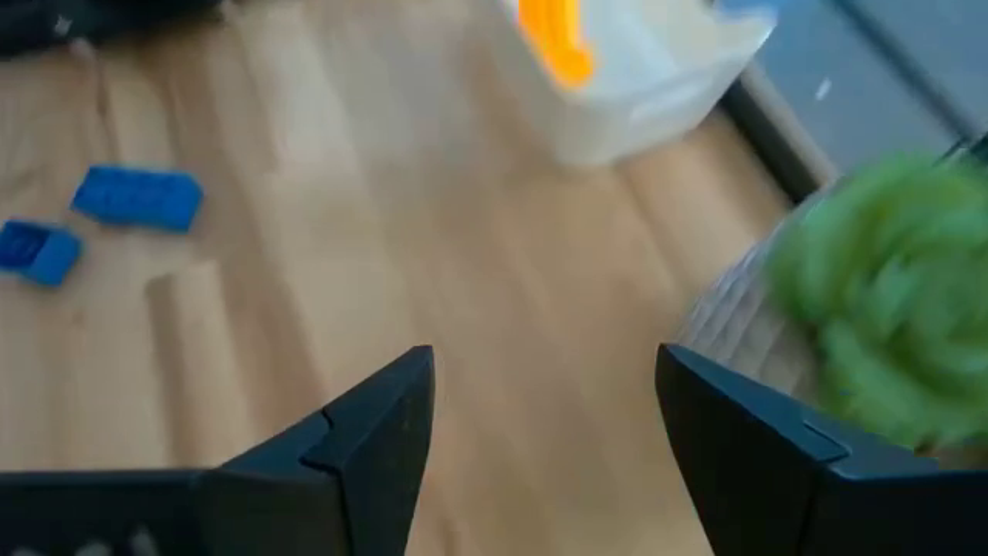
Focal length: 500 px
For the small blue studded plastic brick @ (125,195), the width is 3 cm.
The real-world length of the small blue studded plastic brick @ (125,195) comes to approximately 8 cm.
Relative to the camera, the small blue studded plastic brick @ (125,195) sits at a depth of 31 cm.
